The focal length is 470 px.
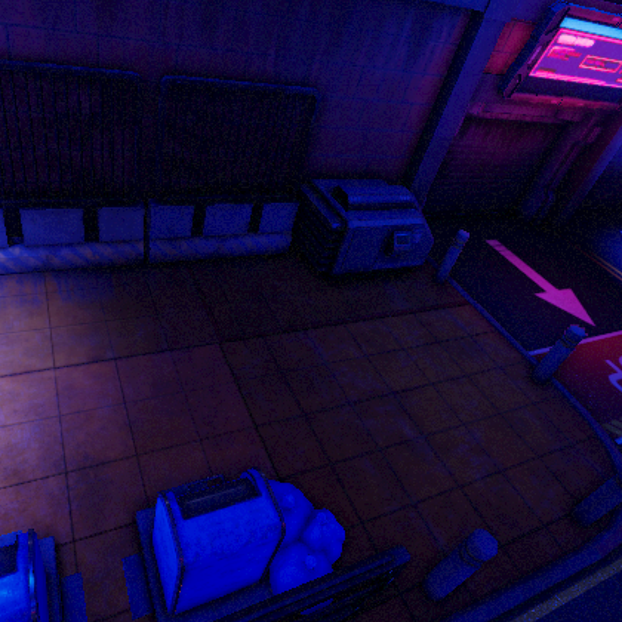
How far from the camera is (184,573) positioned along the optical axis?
11.1ft

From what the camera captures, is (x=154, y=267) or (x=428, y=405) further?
(x=154, y=267)

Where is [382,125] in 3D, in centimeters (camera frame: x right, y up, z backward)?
(123, 331, -845)

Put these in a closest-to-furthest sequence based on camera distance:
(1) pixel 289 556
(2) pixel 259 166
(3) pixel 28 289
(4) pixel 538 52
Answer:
(1) pixel 289 556
(3) pixel 28 289
(2) pixel 259 166
(4) pixel 538 52

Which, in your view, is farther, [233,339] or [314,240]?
[314,240]

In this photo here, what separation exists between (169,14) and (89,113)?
1.61 meters

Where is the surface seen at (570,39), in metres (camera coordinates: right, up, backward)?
(4.40, 4.67, -8.40)

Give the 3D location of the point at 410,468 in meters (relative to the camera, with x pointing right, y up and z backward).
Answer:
(1.15, -1.86, -5.85)

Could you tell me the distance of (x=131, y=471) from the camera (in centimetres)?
482

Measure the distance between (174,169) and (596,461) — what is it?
7.27 metres

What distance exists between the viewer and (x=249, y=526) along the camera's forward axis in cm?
360

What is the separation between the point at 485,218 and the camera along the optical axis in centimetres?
1246

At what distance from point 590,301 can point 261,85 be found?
8.22 metres

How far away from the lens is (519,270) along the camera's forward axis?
10.8 meters

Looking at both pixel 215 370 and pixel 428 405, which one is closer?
pixel 215 370

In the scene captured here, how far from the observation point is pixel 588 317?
10004 mm

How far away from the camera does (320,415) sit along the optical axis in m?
6.06

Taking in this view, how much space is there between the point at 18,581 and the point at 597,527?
6064 millimetres

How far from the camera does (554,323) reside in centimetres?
951

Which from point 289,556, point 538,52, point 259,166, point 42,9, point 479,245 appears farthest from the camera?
point 479,245

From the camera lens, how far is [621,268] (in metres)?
12.2

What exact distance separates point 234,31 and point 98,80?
6.36ft

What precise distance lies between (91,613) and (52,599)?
34cm
